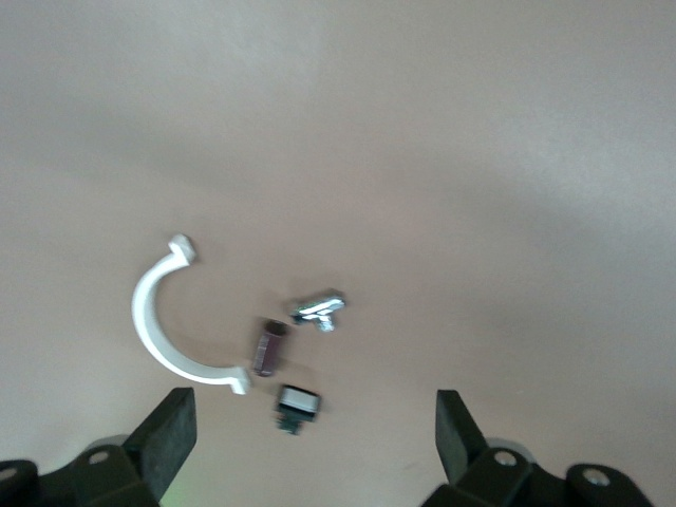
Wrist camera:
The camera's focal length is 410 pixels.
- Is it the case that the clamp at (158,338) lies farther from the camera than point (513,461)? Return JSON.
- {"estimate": true}
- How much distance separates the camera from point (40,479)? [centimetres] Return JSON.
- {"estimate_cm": 10.2}
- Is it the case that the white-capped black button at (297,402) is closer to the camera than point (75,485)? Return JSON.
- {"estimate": false}
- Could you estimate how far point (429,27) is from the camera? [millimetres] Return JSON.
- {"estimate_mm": 362}
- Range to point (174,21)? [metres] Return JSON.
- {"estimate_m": 0.374}
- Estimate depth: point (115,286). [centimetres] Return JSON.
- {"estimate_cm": 47.5}
